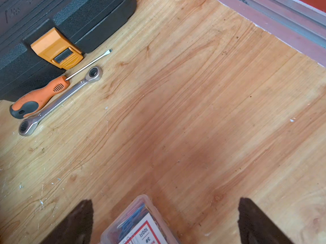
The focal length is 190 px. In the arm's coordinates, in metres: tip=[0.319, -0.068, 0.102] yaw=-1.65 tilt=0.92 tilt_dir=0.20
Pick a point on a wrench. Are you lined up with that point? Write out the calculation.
Wrench: pixel (58, 101)
Going straight down, the gripper lands at: (200, 201)
Gap right in the image ≈ -0.185 m
Gap up in the image ≈ 0.110 m
Image right, in the arm's axes = (cos(yaw), sin(yaw)) = (cos(-1.65), sin(-1.65)) = (-0.079, -0.997)
Image up, in the arm's axes = (-sin(yaw), cos(yaw)) = (0.997, -0.079)
Move = gap right × image right + gap up × image up = -0.185 × (-0.079, -0.997) + 0.110 × (0.997, -0.079) = (0.124, 0.176) m
Goal = tip + move = (0.319, -0.068) + (0.124, 0.176) = (0.443, 0.108) m
Distance to move = √(0.124² + 0.176²) = 0.215 m
Lined up (within 0.02 m)? 0.215 ≥ 0.02, so no
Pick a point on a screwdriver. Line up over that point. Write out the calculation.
Screwdriver: pixel (41, 98)
Going straight down, the gripper lands at: (200, 201)
Gap right in the image ≈ -0.204 m
Gap up in the image ≈ 0.111 m
Image right, in the arm's axes = (cos(yaw), sin(yaw)) = (cos(-1.65), sin(-1.65)) = (-0.079, -0.997)
Image up, in the arm's axes = (-sin(yaw), cos(yaw)) = (0.997, -0.079)
Move = gap right × image right + gap up × image up = -0.204 × (-0.079, -0.997) + 0.111 × (0.997, -0.079) = (0.127, 0.195) m
Goal = tip + move = (0.319, -0.068) + (0.127, 0.195) = (0.446, 0.127) m
Distance to move = √(0.127² + 0.195²) = 0.233 m
Already lined up (within 0.02 m)? 0.233 ≥ 0.02, so no
